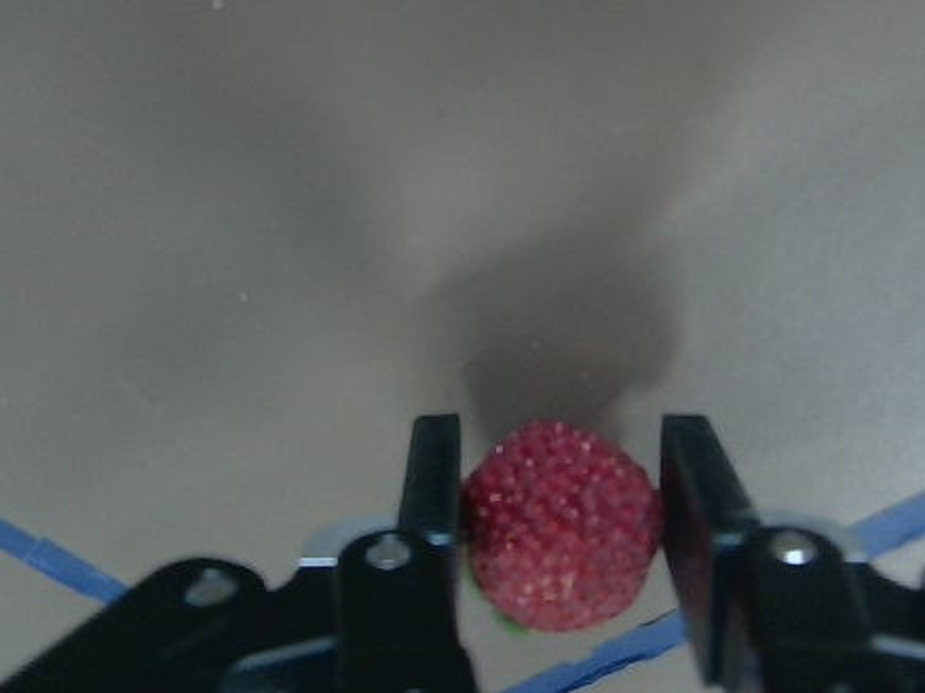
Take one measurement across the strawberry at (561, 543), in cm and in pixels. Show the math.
Real size ≈ 3.0 cm
Opposite edges: (561, 423), (561, 630)
Size in pixels = 630 - 423 = 207 px
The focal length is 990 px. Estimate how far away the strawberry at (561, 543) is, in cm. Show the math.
Distance from the camera = focal length · real size / size in pixels = 990 · 3.0 / 207 = 14.3 cm
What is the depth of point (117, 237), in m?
0.15
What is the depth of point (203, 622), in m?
0.10
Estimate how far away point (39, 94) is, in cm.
13.9
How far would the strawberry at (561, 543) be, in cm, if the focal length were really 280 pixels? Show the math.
Distance from the camera = focal length · real size / size in pixels = 280 · 3.0 / 207 = 4.1 cm
